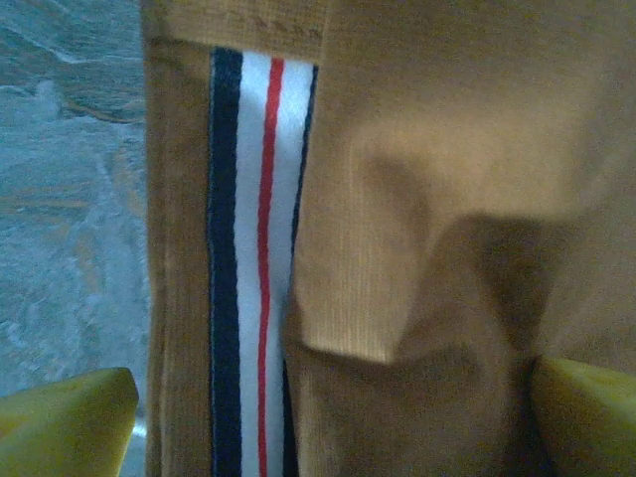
- depth at the spot at (354, 43) (millimetres): 81
- closer one (the spot at (371, 309), the spot at (96, 83)): spot at (371, 309)
- range to the trousers at (447, 199) (millimetres): 89
- the spot at (523, 219) camera range (millimetres): 91
- the spot at (460, 78) z-depth (millimetres): 81
- camera range to the spot at (500, 69) (millimetres): 82
